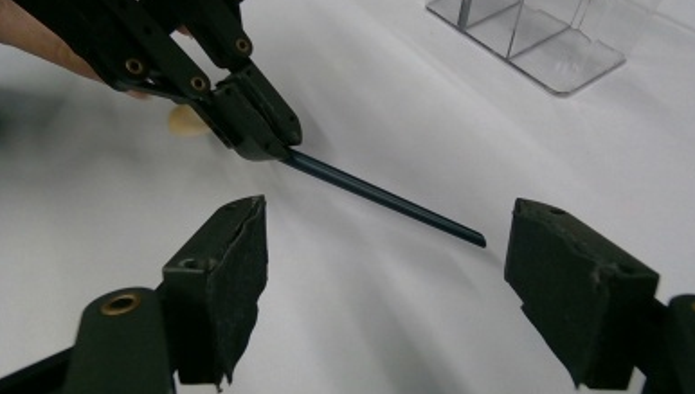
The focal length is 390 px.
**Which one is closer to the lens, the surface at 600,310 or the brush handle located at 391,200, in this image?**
That's the surface at 600,310.

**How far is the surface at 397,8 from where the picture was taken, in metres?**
It's 0.291 metres away.

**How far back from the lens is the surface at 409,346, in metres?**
About 0.155 metres.

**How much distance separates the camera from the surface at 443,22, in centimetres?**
Its depth is about 27.4 centimetres.

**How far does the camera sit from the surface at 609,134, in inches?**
It's roughly 8.0 inches from the lens.

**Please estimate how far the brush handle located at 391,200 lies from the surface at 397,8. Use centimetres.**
18.6 centimetres

